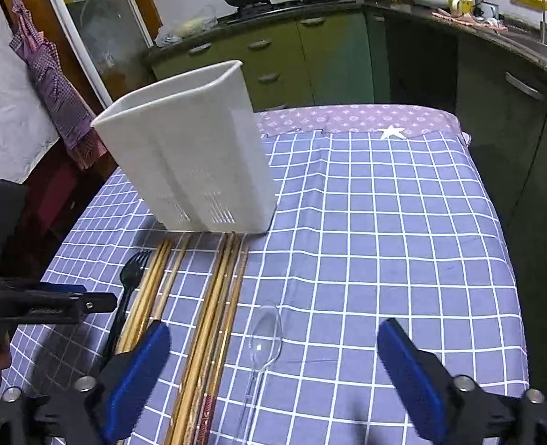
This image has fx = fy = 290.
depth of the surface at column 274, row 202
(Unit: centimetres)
about 30.3 cm

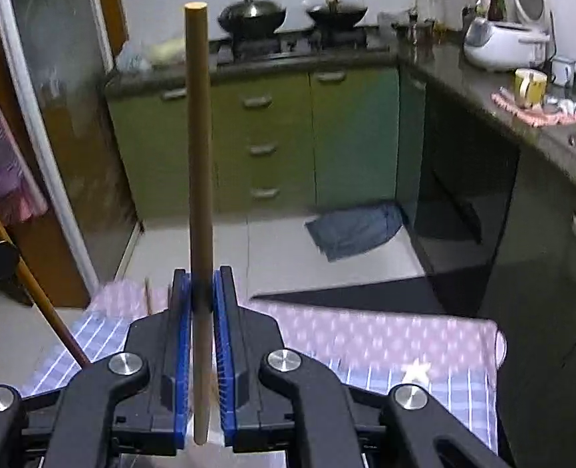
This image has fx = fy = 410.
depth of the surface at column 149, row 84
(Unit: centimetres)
about 155.7 cm

